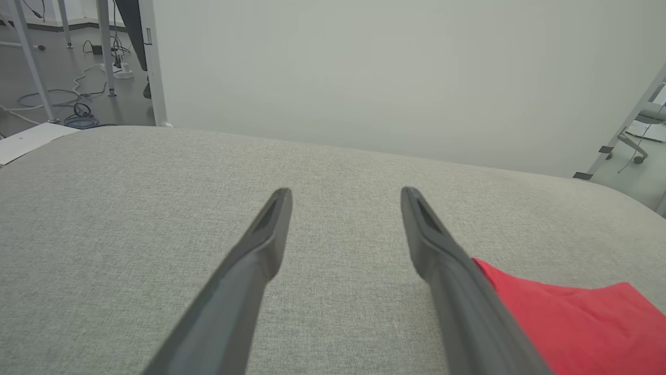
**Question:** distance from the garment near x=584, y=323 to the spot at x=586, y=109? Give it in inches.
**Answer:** 27.9 in

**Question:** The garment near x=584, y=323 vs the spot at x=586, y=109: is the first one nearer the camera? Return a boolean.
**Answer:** True

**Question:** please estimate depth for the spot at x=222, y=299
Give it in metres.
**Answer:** 0.063 m

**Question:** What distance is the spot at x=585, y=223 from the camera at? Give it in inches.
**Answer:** 15.3 in

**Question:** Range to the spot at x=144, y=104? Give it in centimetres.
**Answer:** 132.0 cm

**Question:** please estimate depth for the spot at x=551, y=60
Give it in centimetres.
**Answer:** 60.1 cm

